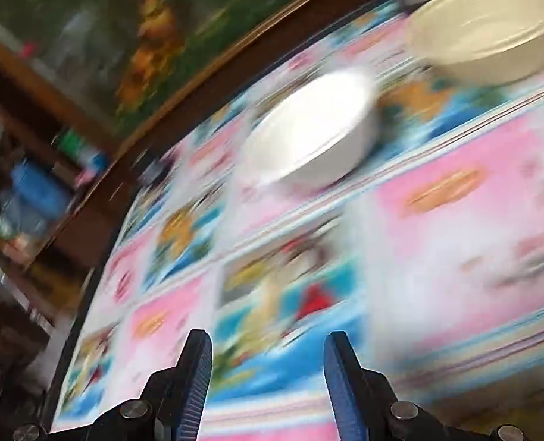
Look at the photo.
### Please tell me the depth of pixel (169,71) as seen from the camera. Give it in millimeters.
The camera is 1275 mm from pixel (169,71).

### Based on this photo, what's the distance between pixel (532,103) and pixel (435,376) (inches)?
It's about 7.4 in.

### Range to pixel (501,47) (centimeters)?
18.0 cm or so.

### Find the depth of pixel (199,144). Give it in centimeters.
Around 60.1 cm.

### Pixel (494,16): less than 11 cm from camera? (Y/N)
N

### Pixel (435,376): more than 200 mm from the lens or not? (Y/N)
N

